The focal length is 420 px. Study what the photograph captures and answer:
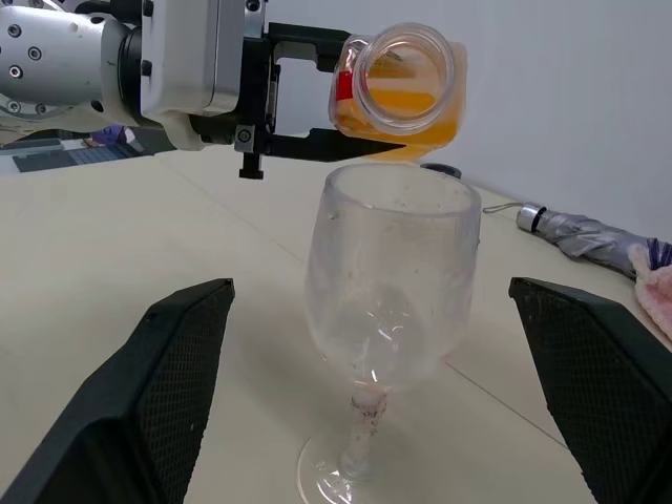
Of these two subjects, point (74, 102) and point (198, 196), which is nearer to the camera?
point (74, 102)

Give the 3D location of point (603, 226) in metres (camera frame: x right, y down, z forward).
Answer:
(0.336, -0.032, 0.503)

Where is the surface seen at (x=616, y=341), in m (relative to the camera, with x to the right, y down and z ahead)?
(0.047, 0.015, 0.067)

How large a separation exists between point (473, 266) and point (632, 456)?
115 mm

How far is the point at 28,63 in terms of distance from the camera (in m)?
0.194

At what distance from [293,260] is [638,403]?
0.382 m

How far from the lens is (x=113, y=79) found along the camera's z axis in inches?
7.81

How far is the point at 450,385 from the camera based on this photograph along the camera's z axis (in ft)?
0.984

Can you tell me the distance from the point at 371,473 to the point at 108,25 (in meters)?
0.269

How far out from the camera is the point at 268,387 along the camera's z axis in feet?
0.920

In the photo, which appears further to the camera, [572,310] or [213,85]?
[213,85]

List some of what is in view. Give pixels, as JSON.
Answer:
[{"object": "orange drink", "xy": [405, 105]}, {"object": "wine glass", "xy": [387, 284]}]

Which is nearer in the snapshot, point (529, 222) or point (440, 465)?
point (440, 465)

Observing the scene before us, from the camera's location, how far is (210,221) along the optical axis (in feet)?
1.630

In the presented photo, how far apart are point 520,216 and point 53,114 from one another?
538 millimetres

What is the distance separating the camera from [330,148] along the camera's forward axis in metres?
0.203

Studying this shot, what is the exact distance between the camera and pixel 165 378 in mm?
64

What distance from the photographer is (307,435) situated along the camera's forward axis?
0.824ft
